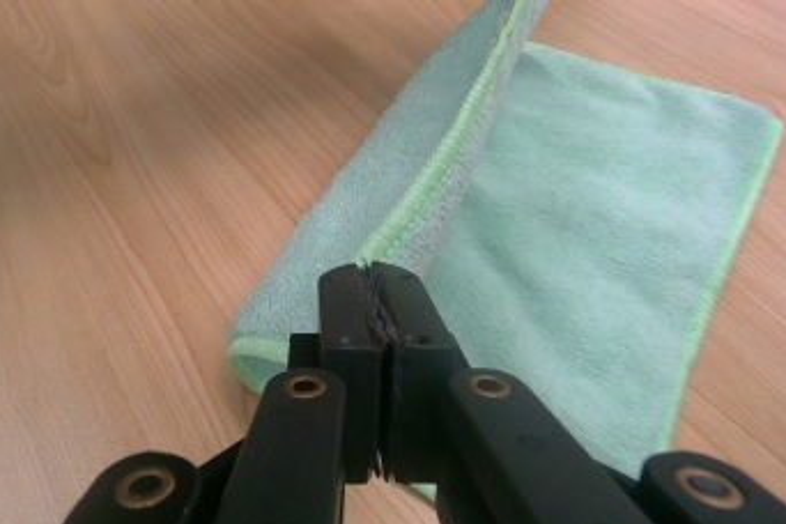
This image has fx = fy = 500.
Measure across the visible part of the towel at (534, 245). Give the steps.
True span ≈ 16.1 cm
Edges: (340, 175), (712, 310)
Apparent span = √((712 − 340)² + (310 − 175)²) = 396 px
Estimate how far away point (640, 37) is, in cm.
28.5
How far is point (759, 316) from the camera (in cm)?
19.3
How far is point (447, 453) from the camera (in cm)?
7.2
